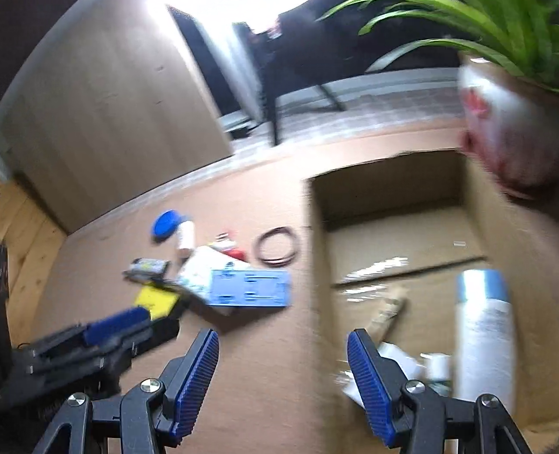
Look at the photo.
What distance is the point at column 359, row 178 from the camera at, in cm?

25 cm

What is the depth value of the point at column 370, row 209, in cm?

27 cm

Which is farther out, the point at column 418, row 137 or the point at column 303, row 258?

the point at column 418, row 137

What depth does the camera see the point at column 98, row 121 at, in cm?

42 cm

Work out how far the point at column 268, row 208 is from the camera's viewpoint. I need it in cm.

34 cm

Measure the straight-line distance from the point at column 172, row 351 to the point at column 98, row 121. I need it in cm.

46 cm

